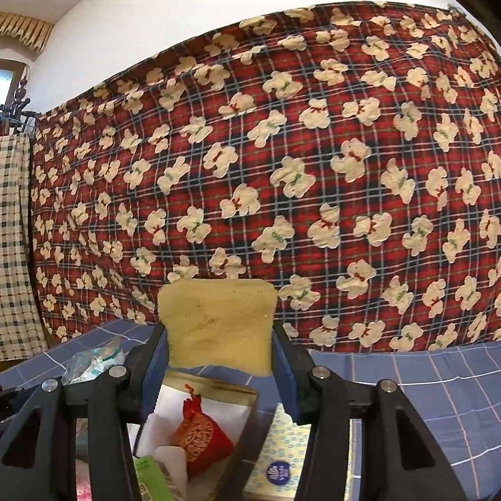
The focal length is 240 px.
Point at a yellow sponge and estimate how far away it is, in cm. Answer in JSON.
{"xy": [217, 321], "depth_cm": 10.6}
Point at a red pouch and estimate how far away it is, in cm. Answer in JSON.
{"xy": [207, 445], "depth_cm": 18.3}
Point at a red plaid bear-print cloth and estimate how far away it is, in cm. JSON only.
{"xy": [338, 155], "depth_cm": 33.0}
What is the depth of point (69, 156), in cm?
60.5
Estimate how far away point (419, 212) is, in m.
0.298
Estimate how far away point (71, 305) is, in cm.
77.2
